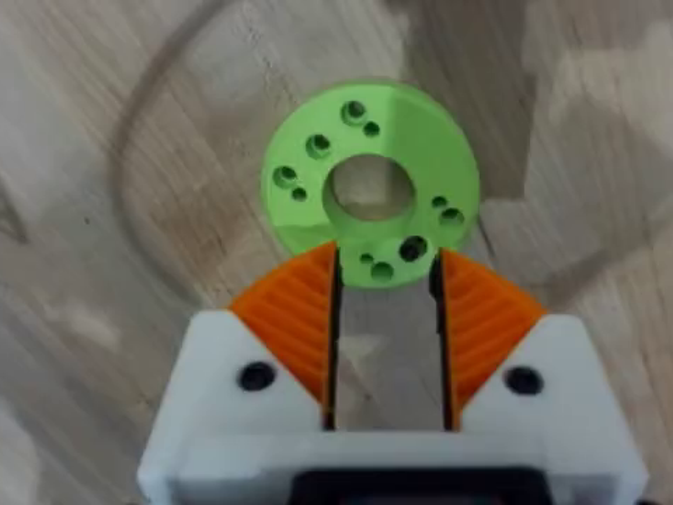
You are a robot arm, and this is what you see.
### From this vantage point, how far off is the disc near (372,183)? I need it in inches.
8.6 in

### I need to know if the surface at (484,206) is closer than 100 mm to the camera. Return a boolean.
False

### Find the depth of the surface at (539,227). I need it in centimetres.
22.3 cm

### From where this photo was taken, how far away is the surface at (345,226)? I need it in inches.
8.8 in

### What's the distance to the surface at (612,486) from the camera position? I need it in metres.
0.110 m

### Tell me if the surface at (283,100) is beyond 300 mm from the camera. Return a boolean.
False

